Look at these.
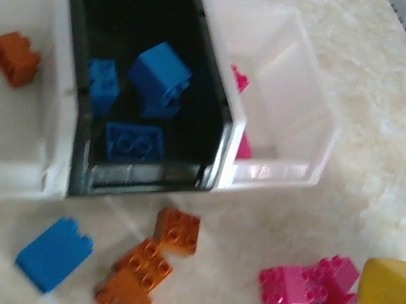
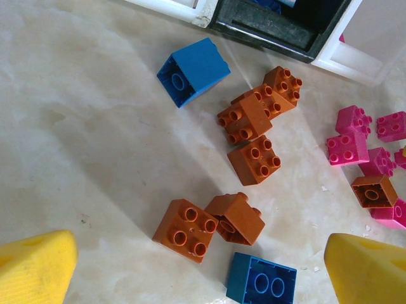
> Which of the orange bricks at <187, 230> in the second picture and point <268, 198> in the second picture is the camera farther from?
point <268, 198> in the second picture
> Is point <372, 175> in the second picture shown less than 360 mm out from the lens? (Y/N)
Y
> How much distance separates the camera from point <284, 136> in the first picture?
410 mm
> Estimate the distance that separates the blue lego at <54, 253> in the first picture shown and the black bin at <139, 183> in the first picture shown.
80 mm
